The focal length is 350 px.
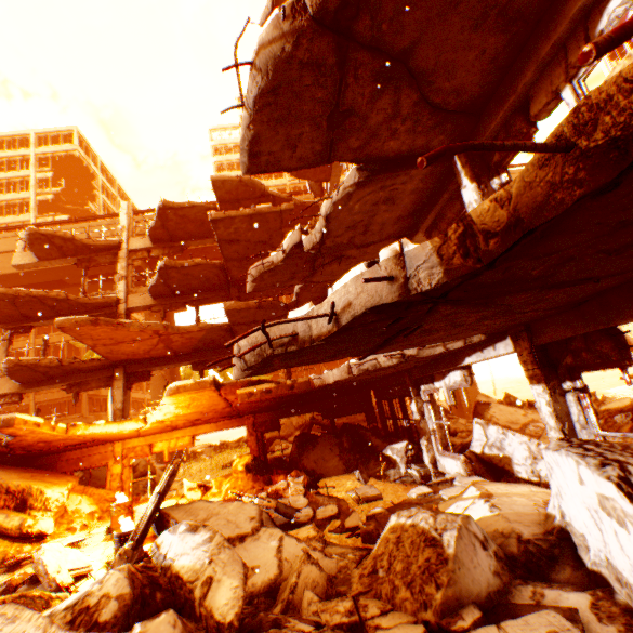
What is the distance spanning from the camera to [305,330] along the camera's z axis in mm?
3197

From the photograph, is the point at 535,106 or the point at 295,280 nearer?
the point at 535,106

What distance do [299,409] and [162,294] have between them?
312 inches

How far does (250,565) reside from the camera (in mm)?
4884

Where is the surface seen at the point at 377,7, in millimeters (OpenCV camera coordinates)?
(584, -2968, 3389)

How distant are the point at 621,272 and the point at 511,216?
1.84 meters

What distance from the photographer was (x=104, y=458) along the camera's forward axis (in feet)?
42.5

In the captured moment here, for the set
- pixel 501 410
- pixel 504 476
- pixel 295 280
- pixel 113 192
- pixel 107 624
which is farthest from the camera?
pixel 113 192

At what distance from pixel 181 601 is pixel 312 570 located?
1699 millimetres

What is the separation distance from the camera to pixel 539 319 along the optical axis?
14.8ft

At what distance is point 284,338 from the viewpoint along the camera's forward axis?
3.35 metres

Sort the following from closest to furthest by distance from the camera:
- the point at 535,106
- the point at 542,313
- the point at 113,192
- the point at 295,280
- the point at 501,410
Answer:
1. the point at 542,313
2. the point at 535,106
3. the point at 295,280
4. the point at 501,410
5. the point at 113,192

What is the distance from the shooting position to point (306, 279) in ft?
32.3

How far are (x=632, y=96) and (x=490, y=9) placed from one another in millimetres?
3617

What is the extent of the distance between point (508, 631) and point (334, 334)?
2.90 m

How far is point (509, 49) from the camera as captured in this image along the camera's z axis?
409 centimetres

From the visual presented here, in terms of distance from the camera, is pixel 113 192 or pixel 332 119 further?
pixel 113 192

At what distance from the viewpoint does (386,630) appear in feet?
10.4

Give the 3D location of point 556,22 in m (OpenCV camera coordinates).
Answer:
(2.50, -3.05, 3.66)

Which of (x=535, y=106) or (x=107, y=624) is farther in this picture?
(x=535, y=106)

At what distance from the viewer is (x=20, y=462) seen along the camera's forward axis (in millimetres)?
12692

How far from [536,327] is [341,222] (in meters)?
3.75

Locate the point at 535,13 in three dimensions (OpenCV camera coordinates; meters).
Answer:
(2.33, -3.23, 3.76)
